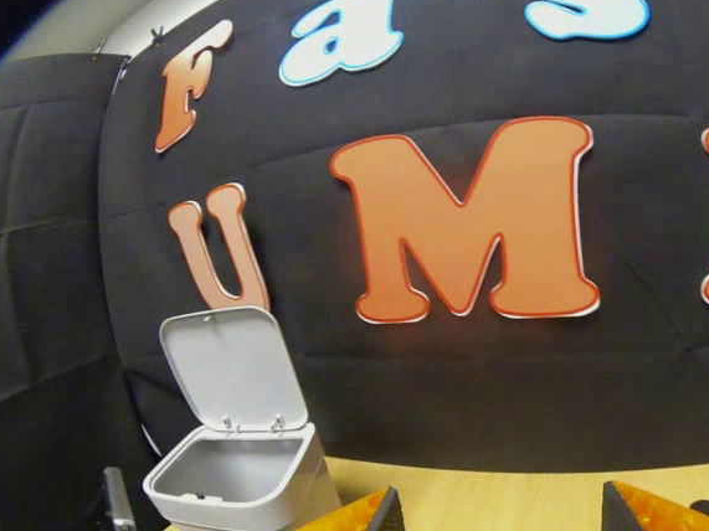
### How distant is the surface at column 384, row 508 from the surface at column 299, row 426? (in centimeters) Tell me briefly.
Approximately 48.6 centimeters.

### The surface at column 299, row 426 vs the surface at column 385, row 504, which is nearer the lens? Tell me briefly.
the surface at column 385, row 504

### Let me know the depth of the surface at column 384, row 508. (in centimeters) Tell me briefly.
11.7 centimeters or so.

